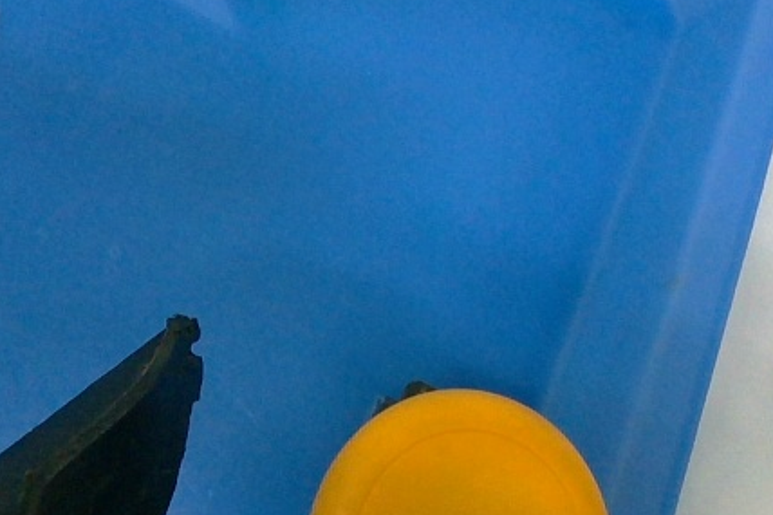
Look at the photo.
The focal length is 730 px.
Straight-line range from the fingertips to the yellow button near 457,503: 2.1 centimetres.
